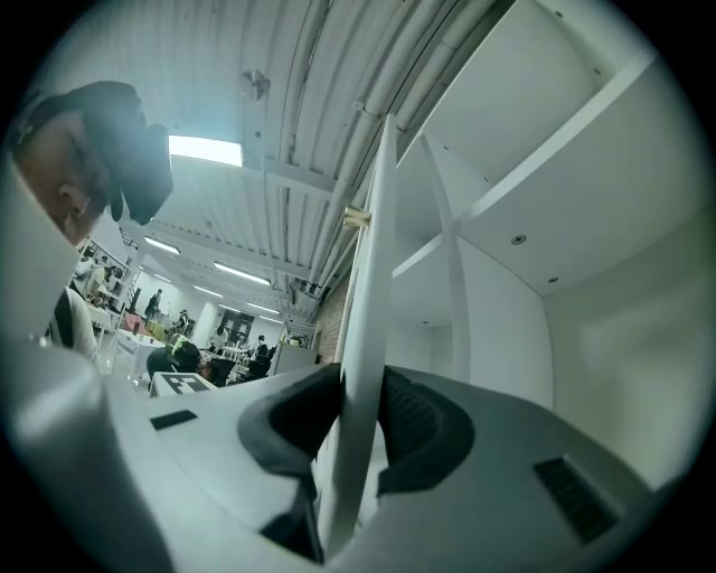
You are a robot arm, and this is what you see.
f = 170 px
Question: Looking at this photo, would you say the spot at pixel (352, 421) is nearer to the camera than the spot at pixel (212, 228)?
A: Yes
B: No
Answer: A

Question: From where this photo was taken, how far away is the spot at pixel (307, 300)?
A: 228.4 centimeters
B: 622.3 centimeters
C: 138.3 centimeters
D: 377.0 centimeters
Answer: D

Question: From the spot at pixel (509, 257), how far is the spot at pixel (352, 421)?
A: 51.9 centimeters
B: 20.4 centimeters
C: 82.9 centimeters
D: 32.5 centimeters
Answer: B

